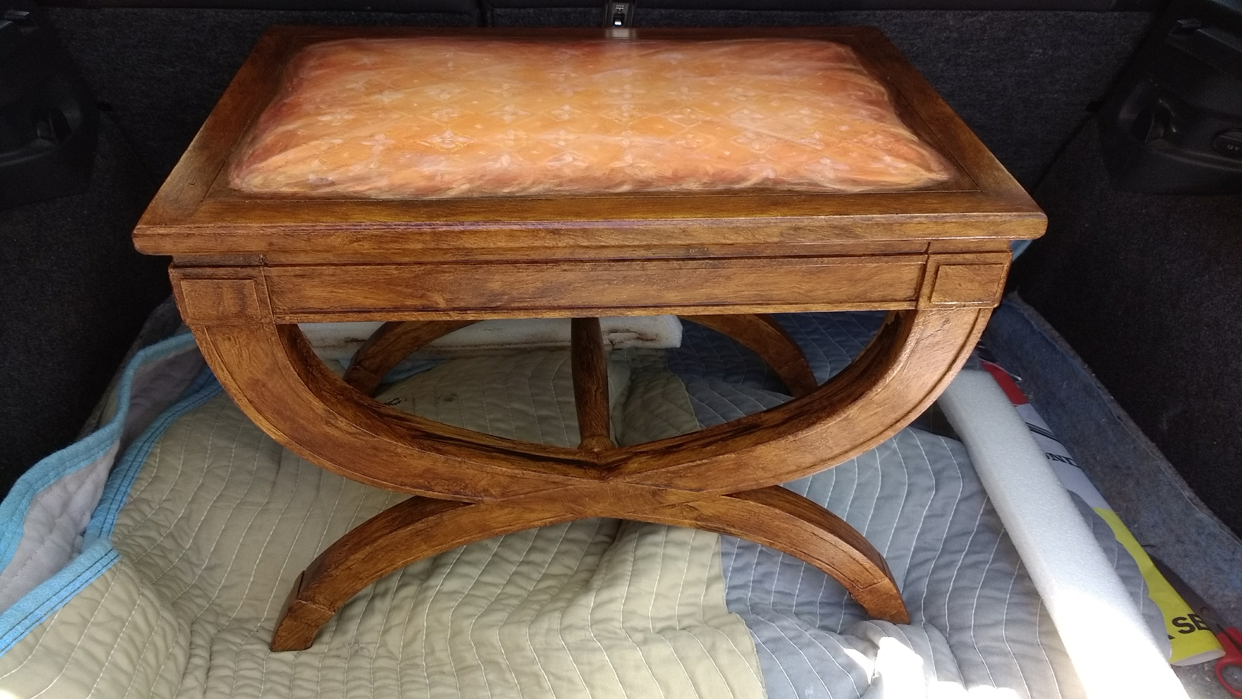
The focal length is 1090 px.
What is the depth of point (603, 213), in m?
0.61
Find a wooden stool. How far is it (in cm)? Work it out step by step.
Location: (581, 283)
Endpoints: (196, 332), (985, 320)
Apparent size = √((985 - 196)² + (332 - 320)²) = 789 px
Real size ≈ 47.4 cm
Distance = focal length × real size / apparent size = 1090 × 47.4 / 789 = 65.5 cm
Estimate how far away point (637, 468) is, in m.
0.80
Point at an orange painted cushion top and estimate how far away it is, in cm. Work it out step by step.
Location: (576, 122)
Endpoints: (253, 127), (929, 147)
Apparent size = √((929 - 253)² + (147 - 127)²) = 676 px
Real size ≈ 42.2 cm
Distance = focal length × real size / apparent size = 1090 × 42.2 / 676 = 68.0 cm
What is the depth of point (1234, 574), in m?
0.89
